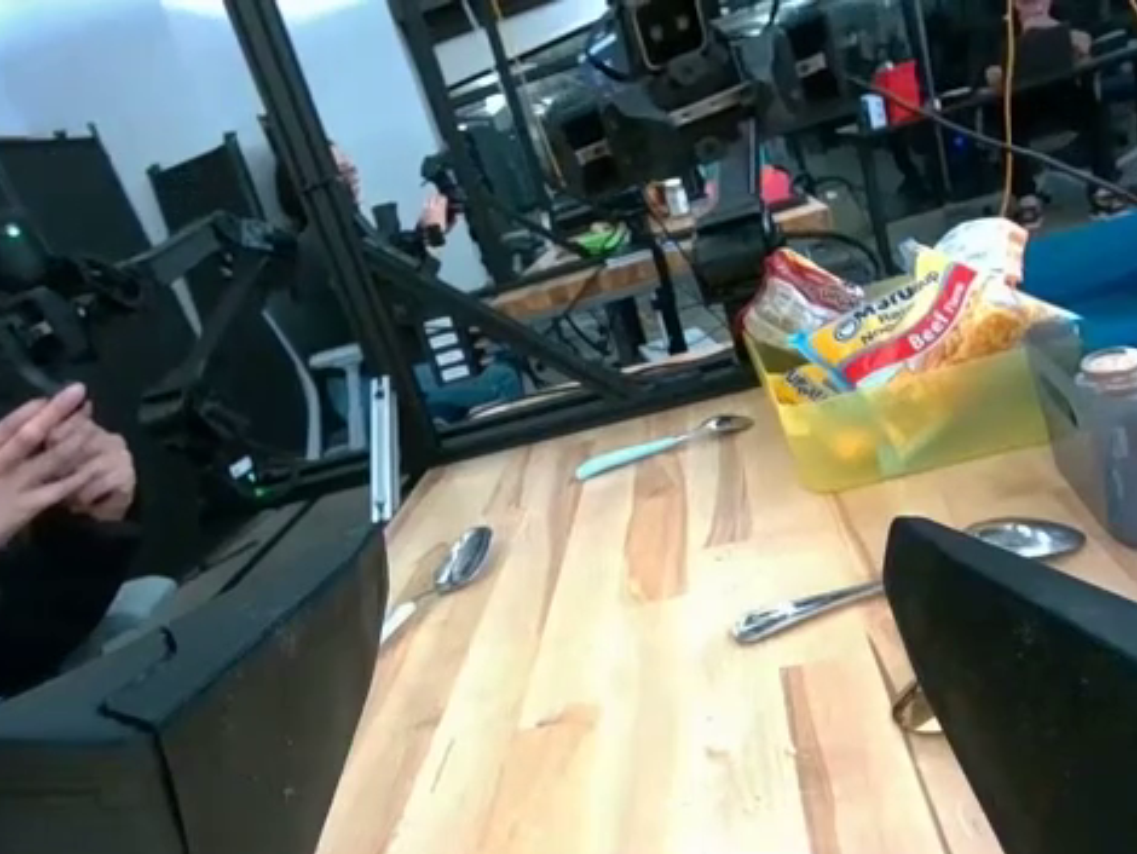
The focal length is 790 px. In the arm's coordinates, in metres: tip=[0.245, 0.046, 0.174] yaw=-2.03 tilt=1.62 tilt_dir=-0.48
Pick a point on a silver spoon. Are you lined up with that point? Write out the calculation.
Silver spoon: at (1055, 535)
Where the gripper would land if lowered vertically: below the picture
Error right in the picture ≈ 0.178 m
Error up in the picture ≈ 0.265 m
Picture right, in the arm's axes = (cos(yaw), sin(yaw)) = (cos(-2.03), sin(-2.03)) = (-0.443, -0.896)
Picture up, in the arm's axes = (-sin(yaw), cos(yaw)) = (0.896, -0.443)
Move = error right × picture right + error up × picture up = 0.178 × (-0.443, -0.896) + 0.265 × (0.896, -0.443) = (0.159, -0.277) m
Target = tip + move = (0.245, 0.046) + (0.159, -0.277) = (0.404, -0.231) m
Distance to move = √(0.159² + (-0.277)²) = 0.319 m
Lined up (within 0.02 m)? 0.319 ≥ 0.02, so no
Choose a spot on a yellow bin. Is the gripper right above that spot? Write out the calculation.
Yellow bin: at (959, 412)
Where the gripper would land if lowered vertically: below the picture
Error right in the picture ≈ 0.183 m
Error up in the picture ≈ 0.369 m
Picture right, in the arm's axes = (cos(yaw), sin(yaw)) = (cos(-2.03), sin(-2.03)) = (-0.443, -0.896)
Picture up, in the arm's axes = (-sin(yaw), cos(yaw)) = (0.896, -0.443)
Move = error right × picture right + error up × picture up = 0.183 × (-0.443, -0.896) + 0.369 × (0.896, -0.443) = (0.250, -0.327) m
Target = tip + move = (0.245, 0.046) + (0.250, -0.327) = (0.495, -0.281) m
Distance to move = √(0.250² + (-0.327)²) = 0.412 m
Lined up (within 0.02 m)? 0.412 ≥ 0.02, so no
